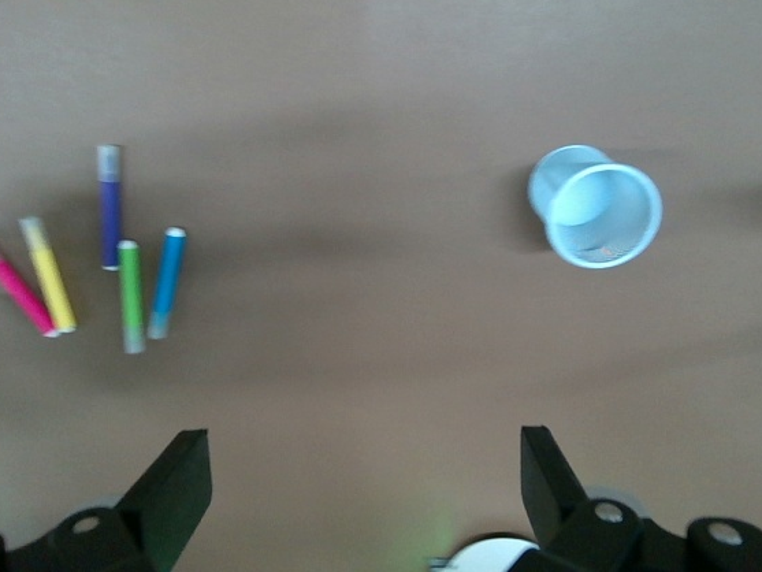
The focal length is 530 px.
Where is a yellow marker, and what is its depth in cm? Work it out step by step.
Pixel: (32, 226)
Opposite edges: (29, 218), (67, 332)
Size in pixels = √((67 - 29)² + (332 - 218)²) = 120 px
Physical size ≈ 13.1 cm
Distance = focal length × physical size / size in pixels = 530 × 13.1 / 120 = 57.9 cm
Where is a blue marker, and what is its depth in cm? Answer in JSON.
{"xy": [174, 237], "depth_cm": 53.8}
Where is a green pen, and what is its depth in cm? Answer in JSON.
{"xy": [129, 249], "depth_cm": 54.5}
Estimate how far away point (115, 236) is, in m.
0.543
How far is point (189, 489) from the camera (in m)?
0.134
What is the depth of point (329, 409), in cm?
61.7
